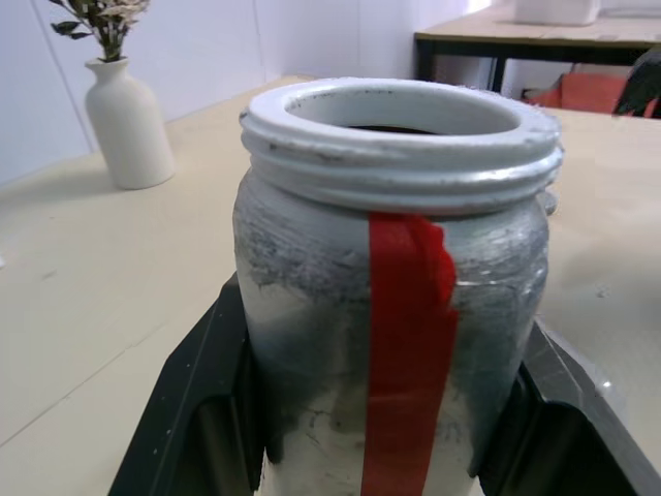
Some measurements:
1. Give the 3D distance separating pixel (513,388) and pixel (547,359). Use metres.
Roughly 0.008 m.
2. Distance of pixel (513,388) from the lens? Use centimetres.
Roughly 6.3 cm.
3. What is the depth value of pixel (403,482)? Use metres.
Roughly 0.065 m.
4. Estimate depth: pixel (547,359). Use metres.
Roughly 0.064 m.
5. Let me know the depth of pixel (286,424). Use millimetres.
Roughly 65 mm.
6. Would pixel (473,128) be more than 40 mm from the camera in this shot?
Yes.
